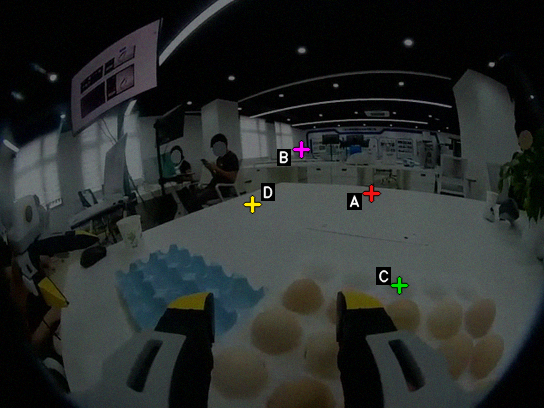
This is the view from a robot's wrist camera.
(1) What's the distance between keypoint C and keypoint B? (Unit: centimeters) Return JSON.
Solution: {"result_cm": 670.8}
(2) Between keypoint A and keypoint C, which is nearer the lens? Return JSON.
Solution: {"result": "keypoint C"}
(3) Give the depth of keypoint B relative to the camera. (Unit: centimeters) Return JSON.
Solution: {"result_cm": 637.6}
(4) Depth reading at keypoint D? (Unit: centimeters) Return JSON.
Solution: {"result_cm": 69.6}
